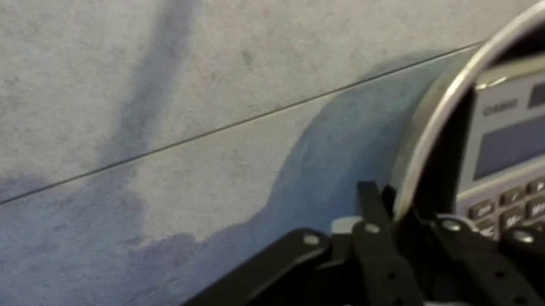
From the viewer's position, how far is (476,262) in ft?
0.318

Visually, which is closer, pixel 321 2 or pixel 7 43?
pixel 7 43

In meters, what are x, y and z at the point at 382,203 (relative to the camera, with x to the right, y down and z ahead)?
(0.037, 0.017, 0.142)

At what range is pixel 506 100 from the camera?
156mm

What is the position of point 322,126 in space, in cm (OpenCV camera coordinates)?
(2.4, -1.3, 20.7)

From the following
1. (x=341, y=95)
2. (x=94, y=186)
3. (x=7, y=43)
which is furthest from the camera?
(x=341, y=95)

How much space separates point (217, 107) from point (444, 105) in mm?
92

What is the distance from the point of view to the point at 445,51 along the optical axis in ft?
0.725

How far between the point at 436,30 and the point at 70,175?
0.596 feet

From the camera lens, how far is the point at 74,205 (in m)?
0.176

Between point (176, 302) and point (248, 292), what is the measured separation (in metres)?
0.118

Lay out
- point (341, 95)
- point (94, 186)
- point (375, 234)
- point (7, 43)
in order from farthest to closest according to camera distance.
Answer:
1. point (341, 95)
2. point (94, 186)
3. point (7, 43)
4. point (375, 234)

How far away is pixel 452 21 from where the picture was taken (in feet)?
0.715

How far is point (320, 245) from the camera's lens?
11.6 centimetres

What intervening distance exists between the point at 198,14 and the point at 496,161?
13.2cm

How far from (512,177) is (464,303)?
0.099m

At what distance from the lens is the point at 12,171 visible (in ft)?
0.543

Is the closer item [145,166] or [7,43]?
[7,43]

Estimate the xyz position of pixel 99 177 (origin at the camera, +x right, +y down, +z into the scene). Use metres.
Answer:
(-0.068, 0.010, 0.177)

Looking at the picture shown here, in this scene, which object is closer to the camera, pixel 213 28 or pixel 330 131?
pixel 213 28

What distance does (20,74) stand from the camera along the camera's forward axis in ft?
0.520

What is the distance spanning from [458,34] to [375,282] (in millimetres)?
176

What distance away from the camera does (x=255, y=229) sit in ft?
0.684
